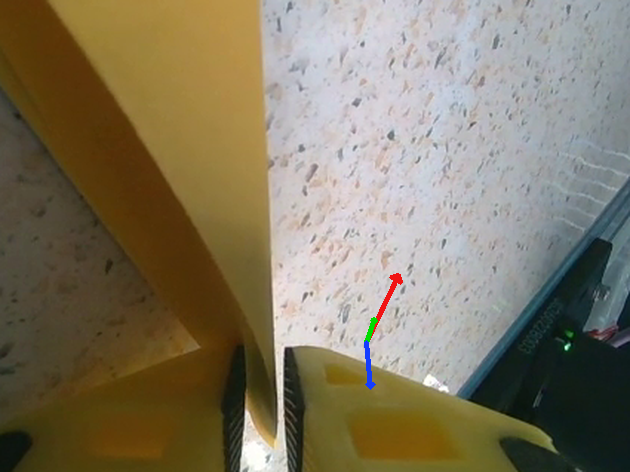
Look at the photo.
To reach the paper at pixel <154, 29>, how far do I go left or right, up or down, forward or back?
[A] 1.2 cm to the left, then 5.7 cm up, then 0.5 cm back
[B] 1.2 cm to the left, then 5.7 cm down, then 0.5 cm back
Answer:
A
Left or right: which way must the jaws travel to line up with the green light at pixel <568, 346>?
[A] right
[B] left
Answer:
A
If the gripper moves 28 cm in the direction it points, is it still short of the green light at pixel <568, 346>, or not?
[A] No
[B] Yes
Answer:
A
